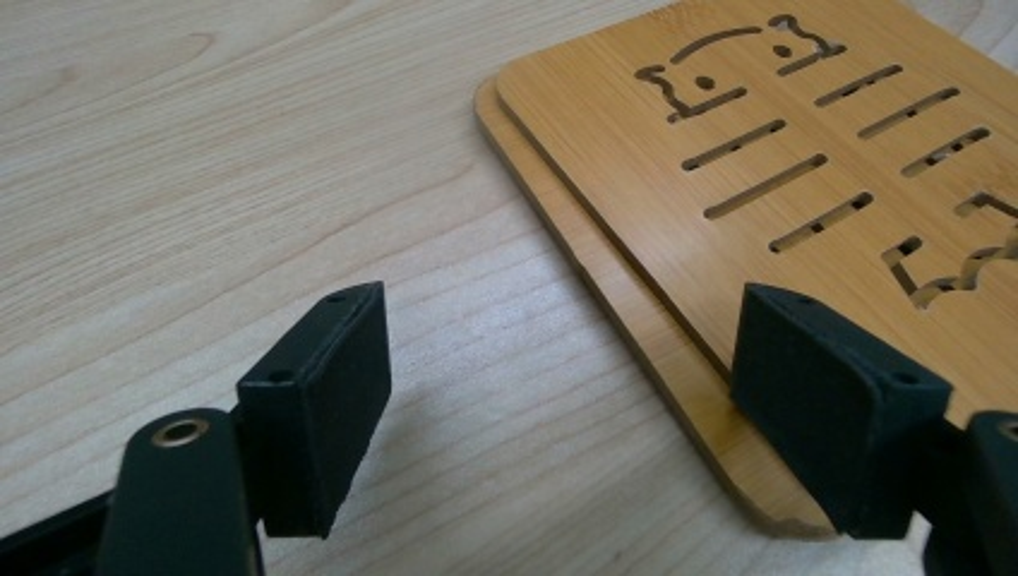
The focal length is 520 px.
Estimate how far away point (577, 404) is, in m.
0.113
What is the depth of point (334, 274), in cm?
12.6
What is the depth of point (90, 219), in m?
0.132
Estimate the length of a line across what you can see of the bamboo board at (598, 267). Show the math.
True size ≈ 12.9 cm
Edges: (476, 105), (802, 536)
Size in the image = sqrt((802 - 476)^2 + (536 - 105)^2) = 540 px
